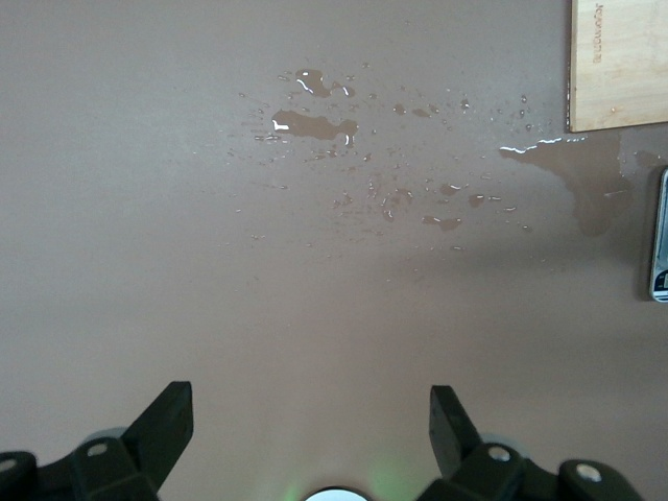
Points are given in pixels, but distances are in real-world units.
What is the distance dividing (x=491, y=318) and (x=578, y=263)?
0.502 feet

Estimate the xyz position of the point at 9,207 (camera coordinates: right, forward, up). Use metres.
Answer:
(-0.475, 0.582, 0.069)

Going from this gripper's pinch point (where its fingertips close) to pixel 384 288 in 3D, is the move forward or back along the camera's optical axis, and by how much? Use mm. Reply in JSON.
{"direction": "forward", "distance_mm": 449}

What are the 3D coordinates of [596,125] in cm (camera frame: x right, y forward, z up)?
(35.1, 54.3, 17.5)

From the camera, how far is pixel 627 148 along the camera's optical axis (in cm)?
56.4

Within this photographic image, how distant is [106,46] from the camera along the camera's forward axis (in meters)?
0.533

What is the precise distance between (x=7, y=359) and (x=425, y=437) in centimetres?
68.5

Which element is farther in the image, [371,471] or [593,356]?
[371,471]

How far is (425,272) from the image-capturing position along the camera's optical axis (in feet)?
1.991

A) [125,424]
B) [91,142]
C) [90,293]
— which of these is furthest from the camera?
[125,424]

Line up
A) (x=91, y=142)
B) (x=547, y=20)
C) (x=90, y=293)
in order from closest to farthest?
(x=547, y=20) → (x=91, y=142) → (x=90, y=293)

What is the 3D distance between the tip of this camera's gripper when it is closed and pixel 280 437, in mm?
570

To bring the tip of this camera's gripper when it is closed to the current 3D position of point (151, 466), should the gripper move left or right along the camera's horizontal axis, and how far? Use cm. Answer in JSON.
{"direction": "left", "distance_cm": 4.7}

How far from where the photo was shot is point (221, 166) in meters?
0.570

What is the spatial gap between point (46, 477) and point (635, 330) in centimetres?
75.6

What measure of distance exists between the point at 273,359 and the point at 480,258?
0.354m

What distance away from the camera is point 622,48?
522 mm

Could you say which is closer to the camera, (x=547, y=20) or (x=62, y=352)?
(x=547, y=20)

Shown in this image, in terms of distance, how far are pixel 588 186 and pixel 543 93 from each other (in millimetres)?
148

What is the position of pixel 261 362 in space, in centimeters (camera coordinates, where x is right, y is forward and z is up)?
(-12.0, 64.1, -17.1)

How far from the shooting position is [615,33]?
0.518 metres

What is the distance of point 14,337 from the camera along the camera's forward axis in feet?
2.062

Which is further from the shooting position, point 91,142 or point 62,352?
point 62,352

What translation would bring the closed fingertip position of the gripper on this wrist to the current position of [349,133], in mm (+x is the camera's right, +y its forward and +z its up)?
(27, 396, 231)

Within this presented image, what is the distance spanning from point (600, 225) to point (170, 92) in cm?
64.1

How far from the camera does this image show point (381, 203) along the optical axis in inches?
22.94

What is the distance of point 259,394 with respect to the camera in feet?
2.145
